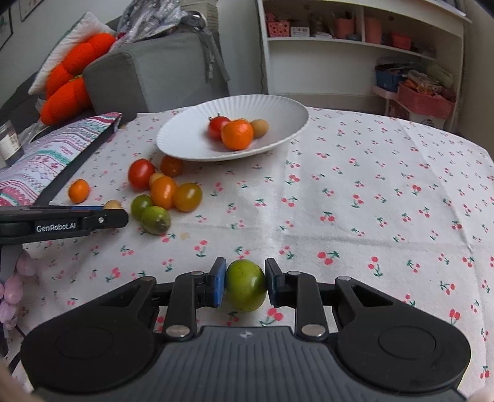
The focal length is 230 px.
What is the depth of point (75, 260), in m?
0.21
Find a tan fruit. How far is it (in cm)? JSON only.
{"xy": [259, 127], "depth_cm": 30.3}
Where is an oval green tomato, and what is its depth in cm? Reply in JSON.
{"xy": [246, 284], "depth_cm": 12.2}
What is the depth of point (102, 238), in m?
0.23
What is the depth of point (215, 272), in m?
0.12
